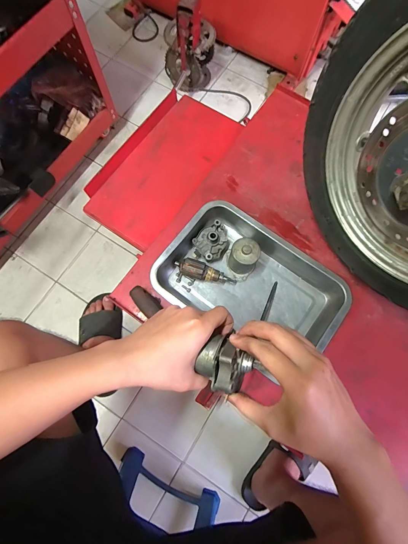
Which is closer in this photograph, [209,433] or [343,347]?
[343,347]

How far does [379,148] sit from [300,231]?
217mm

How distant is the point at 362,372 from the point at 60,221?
916 mm

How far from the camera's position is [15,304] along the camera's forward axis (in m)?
0.822

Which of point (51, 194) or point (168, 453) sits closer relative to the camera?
point (168, 453)

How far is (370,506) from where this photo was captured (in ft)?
0.784

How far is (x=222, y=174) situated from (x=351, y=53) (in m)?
0.280

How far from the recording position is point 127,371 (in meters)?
0.279

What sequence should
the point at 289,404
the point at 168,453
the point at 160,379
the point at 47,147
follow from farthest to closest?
the point at 47,147, the point at 168,453, the point at 160,379, the point at 289,404

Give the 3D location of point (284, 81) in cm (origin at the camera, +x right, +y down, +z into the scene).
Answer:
(28.7, -68.1, 100.5)

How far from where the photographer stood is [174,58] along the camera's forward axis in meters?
0.954

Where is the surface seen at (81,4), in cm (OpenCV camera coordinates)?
(-48.0, -105.1, 110.2)

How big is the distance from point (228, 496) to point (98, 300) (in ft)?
2.009

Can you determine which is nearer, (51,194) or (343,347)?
(343,347)

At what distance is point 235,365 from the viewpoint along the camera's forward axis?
1.002ft

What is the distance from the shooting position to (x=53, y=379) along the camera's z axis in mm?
269

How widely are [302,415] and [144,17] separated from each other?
147.8 cm

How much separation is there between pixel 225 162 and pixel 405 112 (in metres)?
0.332

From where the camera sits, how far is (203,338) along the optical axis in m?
0.303

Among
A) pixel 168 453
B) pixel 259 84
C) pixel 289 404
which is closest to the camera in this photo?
pixel 289 404

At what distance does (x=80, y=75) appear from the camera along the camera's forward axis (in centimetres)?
83.2

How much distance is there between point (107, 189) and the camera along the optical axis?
58.3 cm

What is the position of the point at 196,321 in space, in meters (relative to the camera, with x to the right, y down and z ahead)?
(-0.008, 0.054, 0.302)
